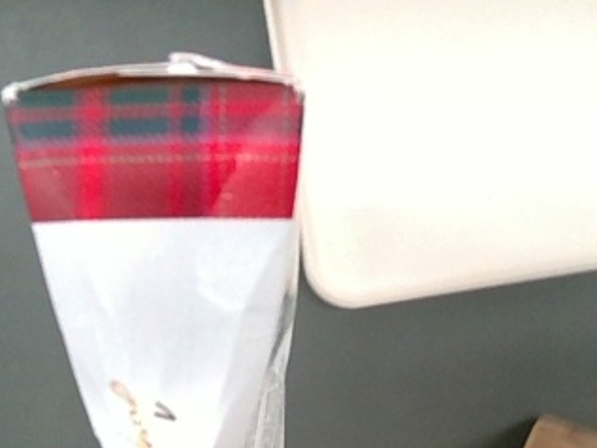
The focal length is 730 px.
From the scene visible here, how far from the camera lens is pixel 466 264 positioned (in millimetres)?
527

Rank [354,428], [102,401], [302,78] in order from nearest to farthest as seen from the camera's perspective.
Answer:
1. [102,401]
2. [302,78]
3. [354,428]

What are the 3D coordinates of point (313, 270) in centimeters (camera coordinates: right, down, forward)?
(1.0, 3.3, 51.9)

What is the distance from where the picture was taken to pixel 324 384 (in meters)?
0.533

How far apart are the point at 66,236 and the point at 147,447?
0.038 m

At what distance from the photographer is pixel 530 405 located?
0.543 metres

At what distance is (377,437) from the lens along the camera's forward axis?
54.0cm

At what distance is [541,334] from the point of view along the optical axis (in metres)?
0.538

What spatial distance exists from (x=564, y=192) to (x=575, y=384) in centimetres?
14.3

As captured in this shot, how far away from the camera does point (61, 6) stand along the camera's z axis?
49.4 cm

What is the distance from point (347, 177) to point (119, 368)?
0.404 metres

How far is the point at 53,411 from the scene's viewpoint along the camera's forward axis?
1.723ft

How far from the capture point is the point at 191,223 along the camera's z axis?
12.2 centimetres

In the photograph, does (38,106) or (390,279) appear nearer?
(38,106)

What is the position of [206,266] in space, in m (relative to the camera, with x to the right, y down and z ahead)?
(-0.016, 0.007, 0.122)

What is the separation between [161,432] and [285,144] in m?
0.052

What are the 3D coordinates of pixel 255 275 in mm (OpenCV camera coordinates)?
(-7, 9, 123)

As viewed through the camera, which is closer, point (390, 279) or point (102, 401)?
point (102, 401)

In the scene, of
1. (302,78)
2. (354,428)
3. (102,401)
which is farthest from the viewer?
(354,428)

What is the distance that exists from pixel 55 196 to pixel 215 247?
0.093ft

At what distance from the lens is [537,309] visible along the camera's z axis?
53.5 centimetres

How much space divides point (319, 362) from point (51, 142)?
429 mm

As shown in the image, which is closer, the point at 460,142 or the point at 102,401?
the point at 102,401
